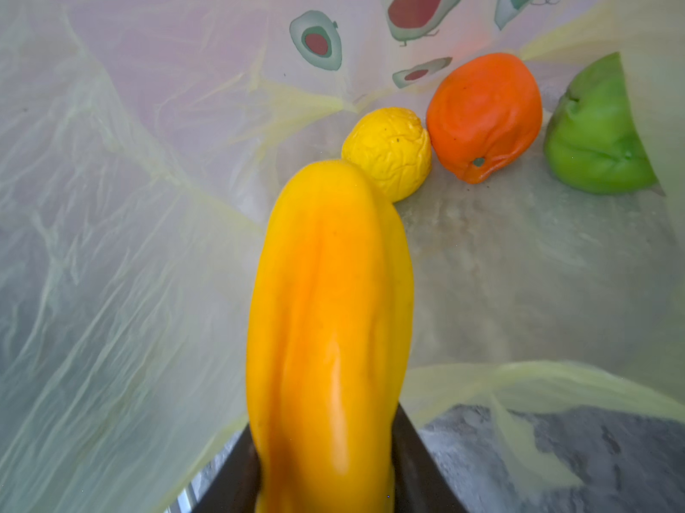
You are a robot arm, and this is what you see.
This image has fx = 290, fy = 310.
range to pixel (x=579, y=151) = 0.182 m.
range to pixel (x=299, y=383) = 0.068 m.
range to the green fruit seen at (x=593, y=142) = 0.174 m.
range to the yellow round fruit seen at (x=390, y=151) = 0.204 m.
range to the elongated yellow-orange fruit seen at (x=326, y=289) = 0.072 m.
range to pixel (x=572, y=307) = 0.188 m.
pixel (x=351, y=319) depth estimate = 0.069 m.
